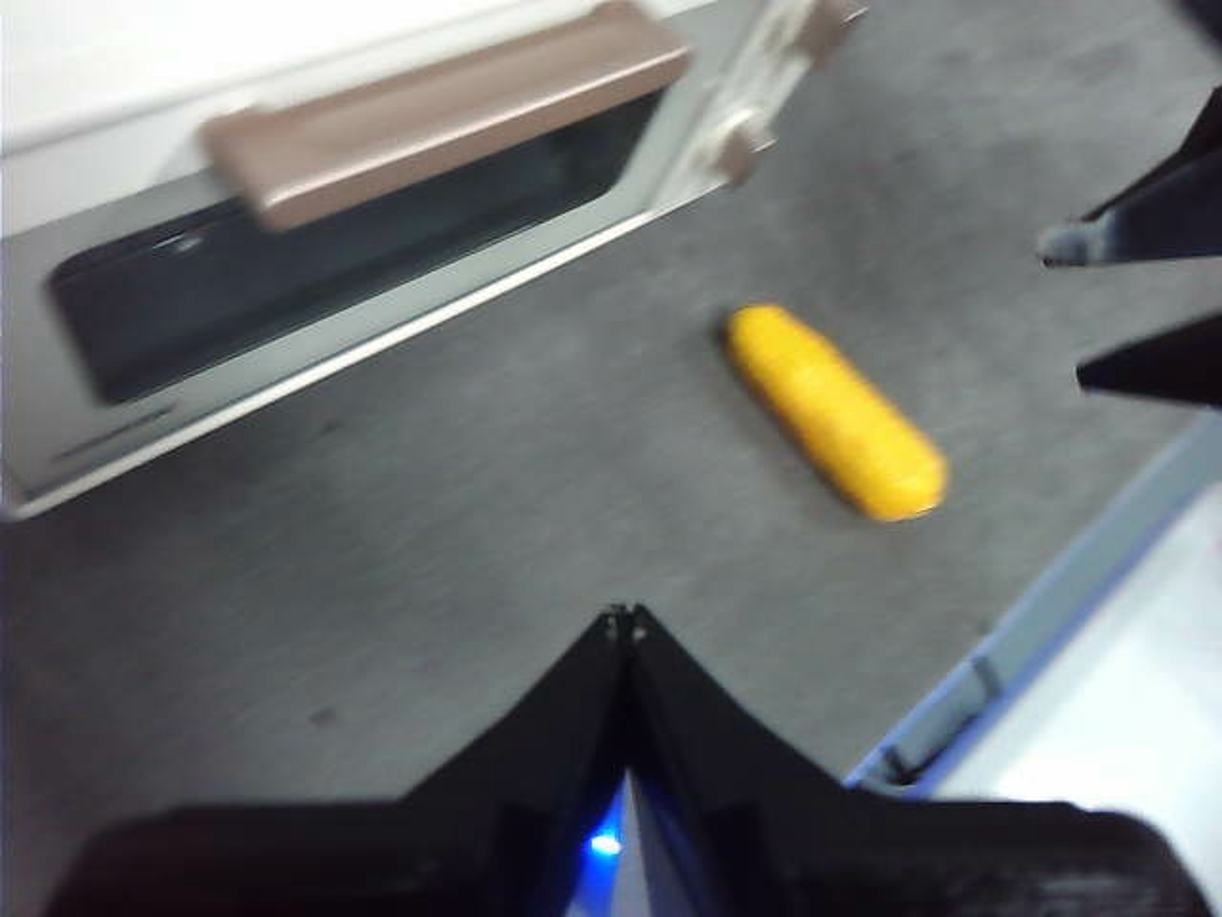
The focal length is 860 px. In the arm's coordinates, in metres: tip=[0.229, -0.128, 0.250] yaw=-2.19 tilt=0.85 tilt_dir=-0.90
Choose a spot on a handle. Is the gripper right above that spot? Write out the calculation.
Handle: at (319, 157)
Where the gripper would land: (439, 801)
Error right in the picture ≈ -0.060 m
Error up in the picture ≈ 0.122 m
Picture right, in the arm's axes = (cos(yaw), sin(yaw)) = (cos(-2.19), sin(-2.19)) = (-0.580, -0.814)
Picture up, in the arm's axes = (-sin(yaw), cos(yaw)) = (0.814, -0.580)
Move = error right × picture right + error up × picture up = -0.060 × (-0.580, -0.814) + 0.122 × (0.814, -0.580) = (0.134, -0.022) m
New position = tip + move = (0.229, -0.128) + (0.134, -0.022) = (0.363, -0.150) m
Length of the move = √(0.134² + (-0.022)²) = 0.136 m
Lined up (within 0.02 m)? 0.136 ≥ 0.02, so no
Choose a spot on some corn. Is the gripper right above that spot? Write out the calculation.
Corn: at (854, 434)
Where the gripper would land: (439, 801)
Error right in the picture ≈ 0.184 m
Error up in the picture ≈ 0.169 m
Picture right, in the arm's axes = (cos(yaw), sin(yaw)) = (cos(-2.19), sin(-2.19)) = (-0.580, -0.814)
Picture up, in the arm's axes = (-sin(yaw), cos(yaw)) = (0.814, -0.580)
Move = error right × picture right + error up × picture up = 0.184 × (-0.580, -0.814) + 0.169 × (0.814, -0.580) = (0.031, -0.248) m
New position = tip + move = (0.229, -0.128) + (0.031, -0.248) = (0.260, -0.376) m
Length of the move = √(0.031² + (-0.248)²) = 0.250 m
Lined up (within 0.02 m)? 0.250 ≥ 0.02, so no
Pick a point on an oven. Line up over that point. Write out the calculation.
Oven: at (256, 191)
Where the gripper would land: (439, 801)
Error right in the picture ≈ -0.071 m
Error up in the picture ≈ 0.109 m
Picture right, in the arm's axes = (cos(yaw), sin(yaw)) = (cos(-2.19), sin(-2.19)) = (-0.580, -0.814)
Picture up, in the arm's axes = (-sin(yaw), cos(yaw)) = (0.814, -0.580)
Move = error right × picture right + error up × picture up = -0.071 × (-0.580, -0.814) + 0.109 × (0.814, -0.580) = (0.130, -0.005) m
New position = tip + move = (0.229, -0.128) + (0.130, -0.005) = (0.359, -0.133) m
Length of the move = √(0.130² + (-0.005)²) = 0.130 m
Lined up before the move (within 0.02 m)? 0.130 ≥ 0.02, so no
